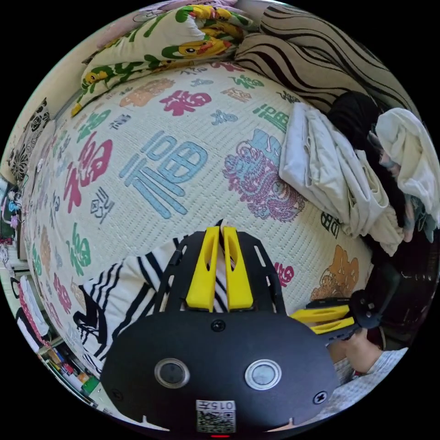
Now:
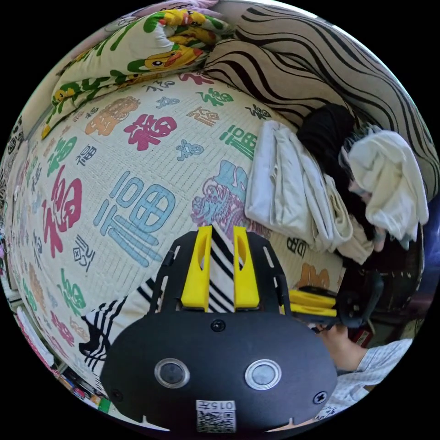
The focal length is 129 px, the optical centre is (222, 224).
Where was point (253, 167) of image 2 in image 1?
[286, 137]
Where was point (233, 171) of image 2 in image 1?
[266, 139]
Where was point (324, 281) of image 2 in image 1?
[354, 272]
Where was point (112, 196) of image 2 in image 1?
[142, 151]
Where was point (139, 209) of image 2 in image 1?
[169, 162]
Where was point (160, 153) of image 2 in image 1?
[195, 118]
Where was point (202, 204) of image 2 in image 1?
[235, 161]
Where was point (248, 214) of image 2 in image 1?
[283, 175]
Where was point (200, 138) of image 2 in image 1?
[234, 110]
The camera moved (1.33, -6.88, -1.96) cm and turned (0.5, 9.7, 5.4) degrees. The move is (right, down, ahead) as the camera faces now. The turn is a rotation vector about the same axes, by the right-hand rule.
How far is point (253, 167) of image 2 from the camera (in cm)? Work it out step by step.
Match in image 1: (286, 137)
Lens distortion: too large to triangulate
Estimated depth ≈ 24.7 cm
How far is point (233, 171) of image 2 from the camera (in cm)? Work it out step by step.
Match in image 1: (266, 139)
Lens distortion: too large to triangulate
Estimated depth ≈ 25.1 cm
